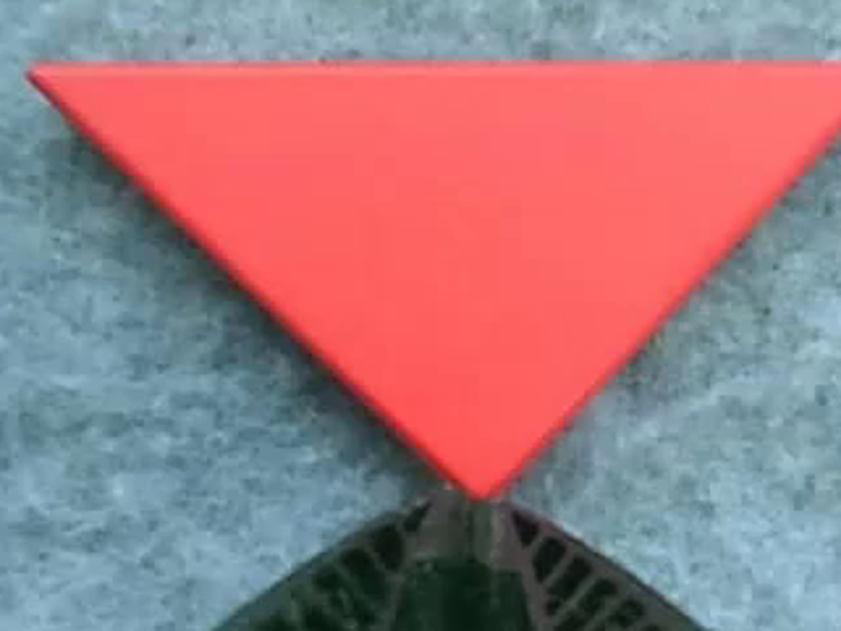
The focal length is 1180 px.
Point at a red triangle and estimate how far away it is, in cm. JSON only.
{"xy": [472, 234], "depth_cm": 11.6}
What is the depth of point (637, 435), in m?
0.134
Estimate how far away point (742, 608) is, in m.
0.133
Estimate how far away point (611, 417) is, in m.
0.134
